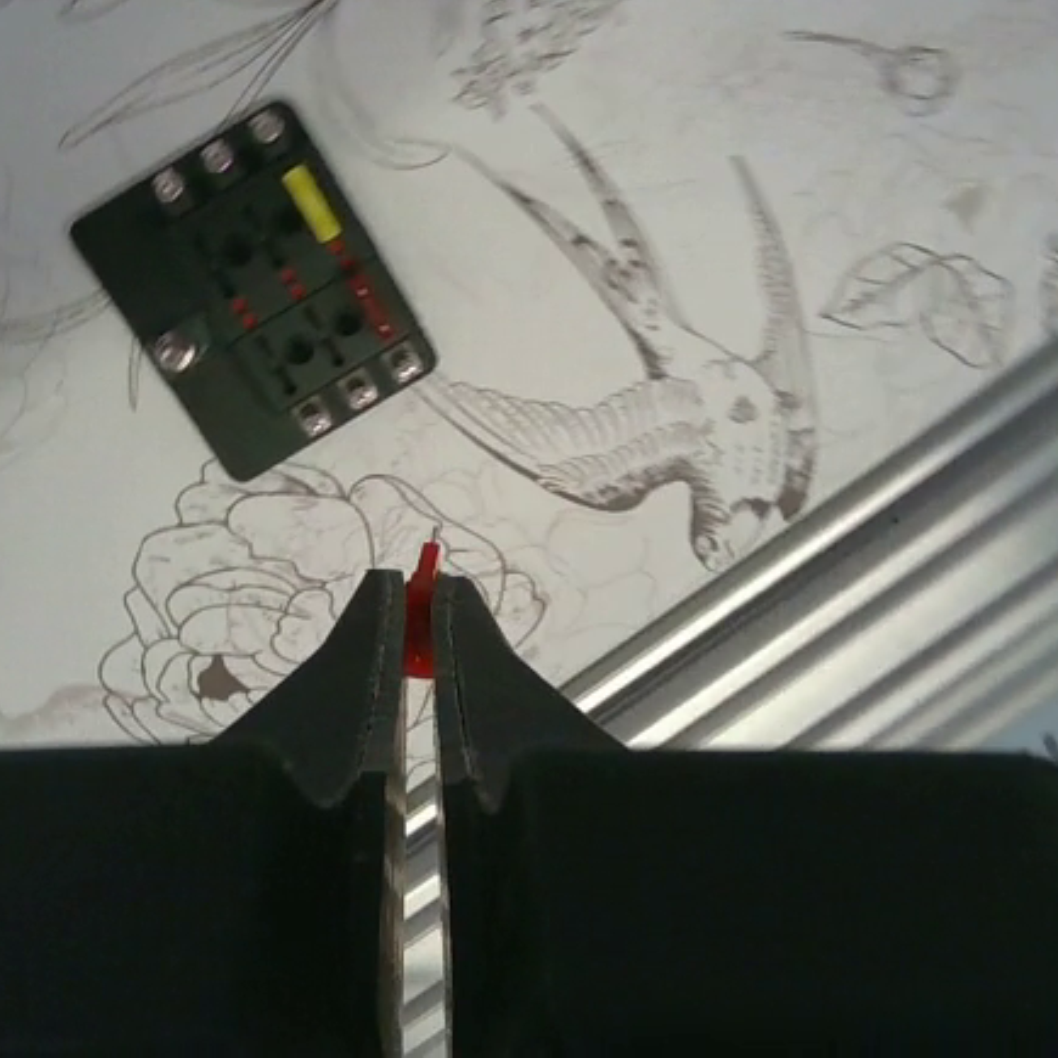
[INFO] estimated width of the fuse box: 3 inches
[INFO] the tiny red fuse depth (from camera): 5 inches
[INFO] lens-to-aluminium rail distance: 13 inches
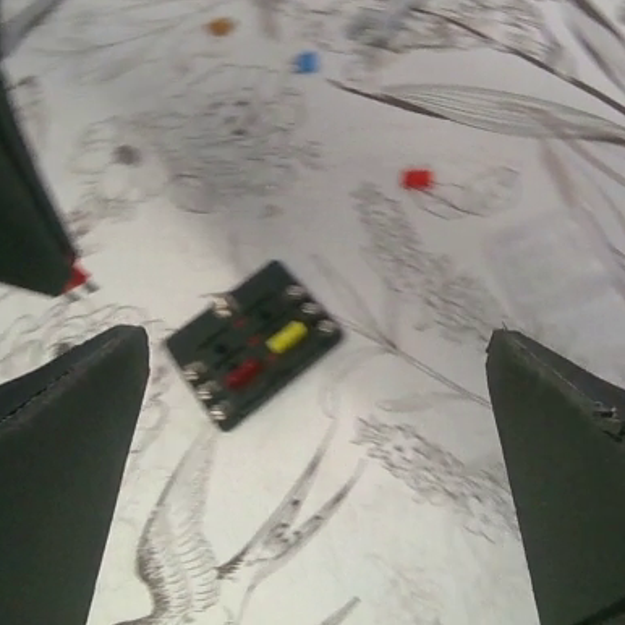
[INFO] the fuse box depth (from camera): 14 inches
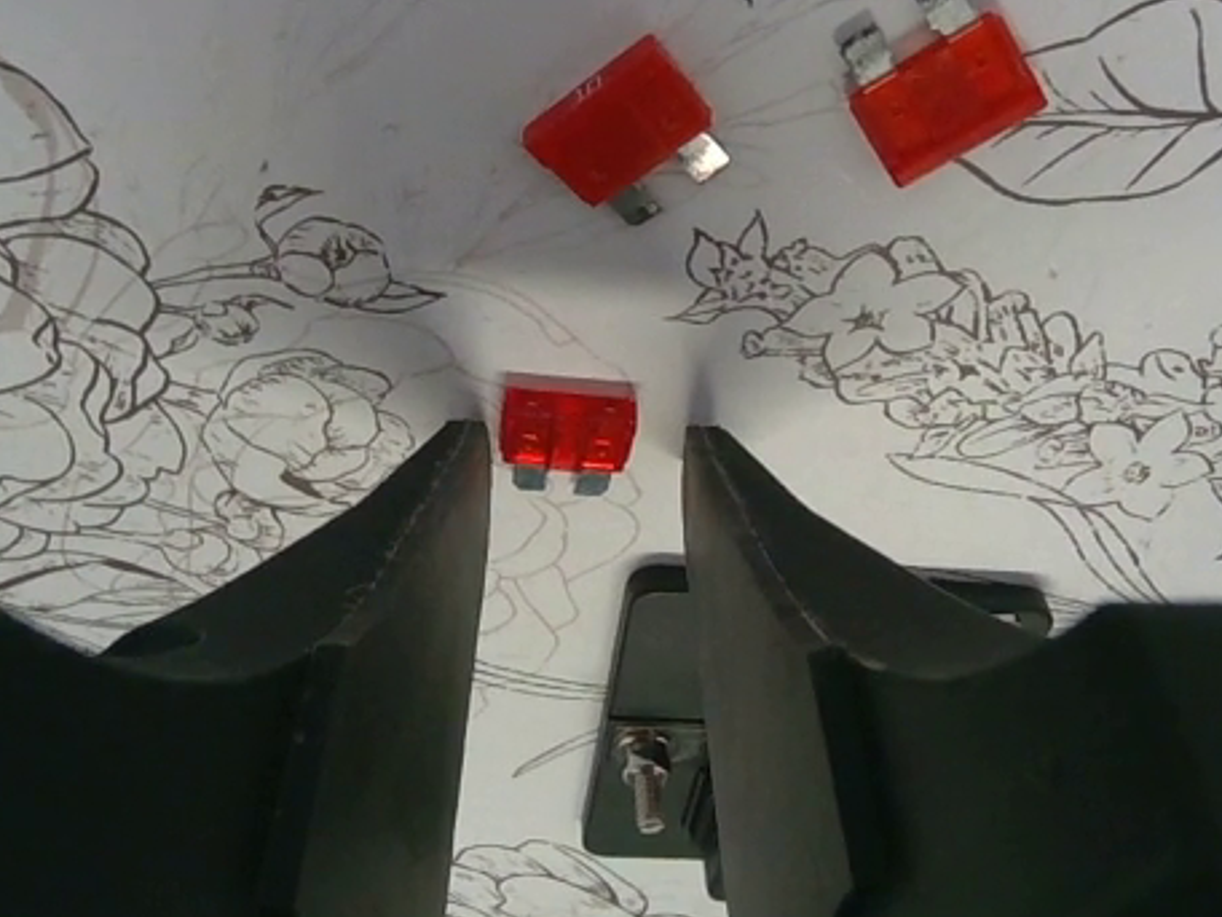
[INFO] the red fuse depth (from camera): 6 inches
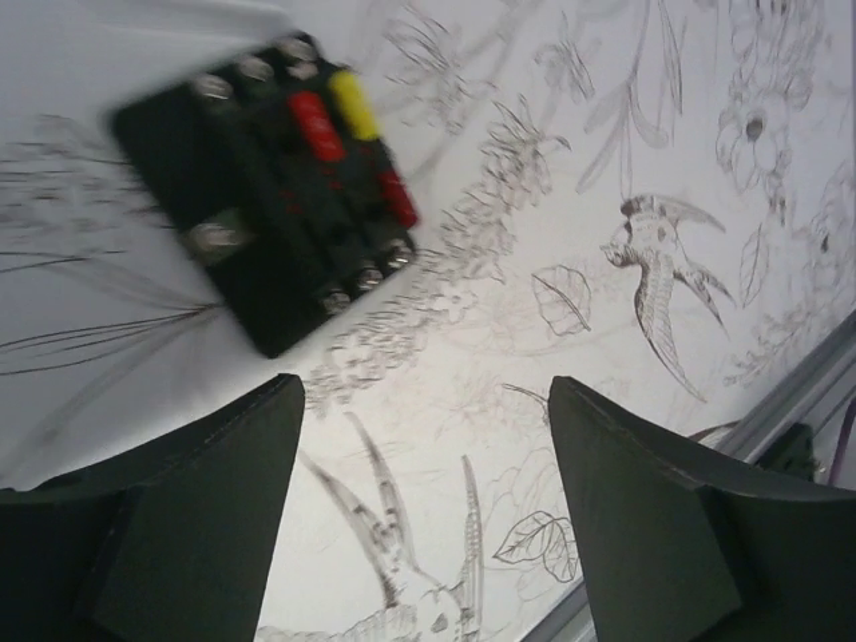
[INFO] the fuse box depth (from camera): 6 inches
